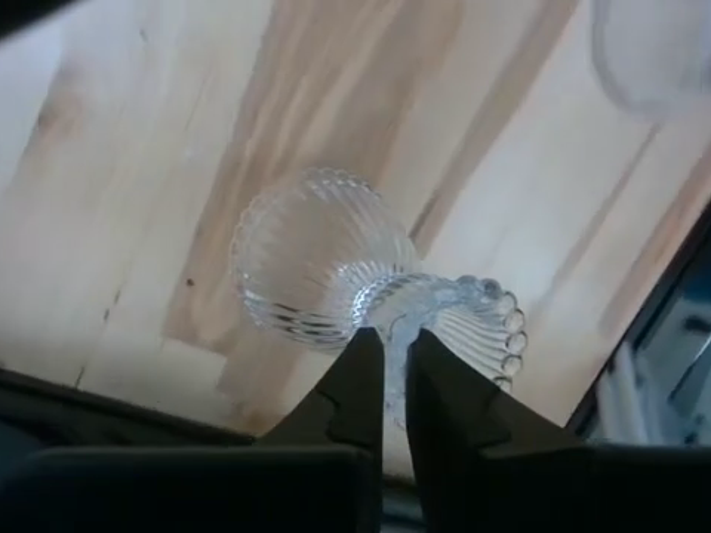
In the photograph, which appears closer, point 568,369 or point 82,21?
point 82,21

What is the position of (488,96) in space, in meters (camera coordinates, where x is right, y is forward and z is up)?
(0.052, 0.190, 0.067)

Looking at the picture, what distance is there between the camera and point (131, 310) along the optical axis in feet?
0.584

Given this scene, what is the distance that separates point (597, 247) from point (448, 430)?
196 mm

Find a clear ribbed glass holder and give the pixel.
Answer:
(323, 265)

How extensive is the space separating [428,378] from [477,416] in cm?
1.4

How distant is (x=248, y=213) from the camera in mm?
178

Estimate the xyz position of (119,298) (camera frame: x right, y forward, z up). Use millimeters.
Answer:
(-87, 175, -12)

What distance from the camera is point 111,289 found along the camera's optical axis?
0.174 metres

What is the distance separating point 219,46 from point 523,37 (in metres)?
0.115

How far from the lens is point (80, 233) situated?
6.47 inches

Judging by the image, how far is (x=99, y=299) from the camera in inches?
6.84

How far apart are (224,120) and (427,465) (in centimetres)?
13.3

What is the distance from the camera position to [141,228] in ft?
0.557

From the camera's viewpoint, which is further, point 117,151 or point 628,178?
point 628,178

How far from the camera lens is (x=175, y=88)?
0.158m

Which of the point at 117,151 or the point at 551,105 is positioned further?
the point at 551,105

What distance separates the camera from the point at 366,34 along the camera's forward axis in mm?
169
